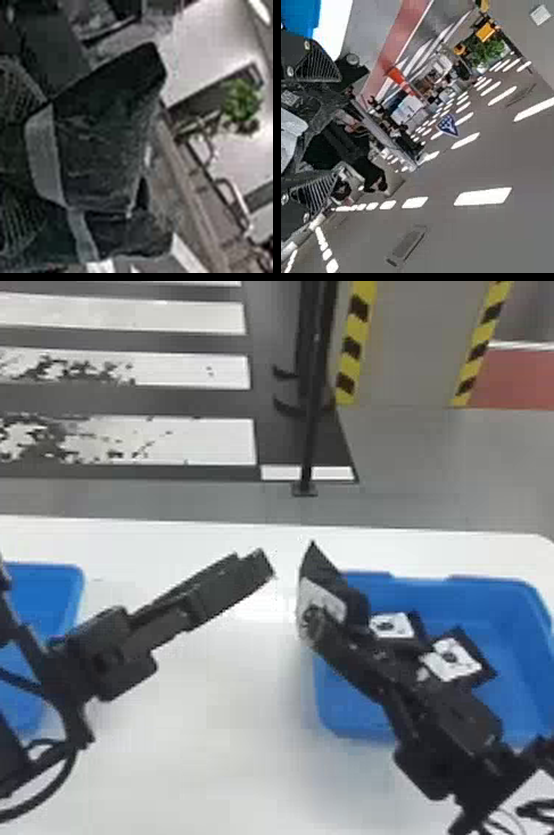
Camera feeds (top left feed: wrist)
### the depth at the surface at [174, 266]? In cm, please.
Around 537.3 centimeters.

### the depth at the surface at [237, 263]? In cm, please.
Around 796.7 centimeters.

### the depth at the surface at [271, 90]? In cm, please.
Around 855.9 centimeters.

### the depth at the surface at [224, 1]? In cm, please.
Around 840.3 centimeters.

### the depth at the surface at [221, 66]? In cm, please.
Around 851.6 centimeters.

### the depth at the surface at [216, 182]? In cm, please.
Around 885.4 centimeters.

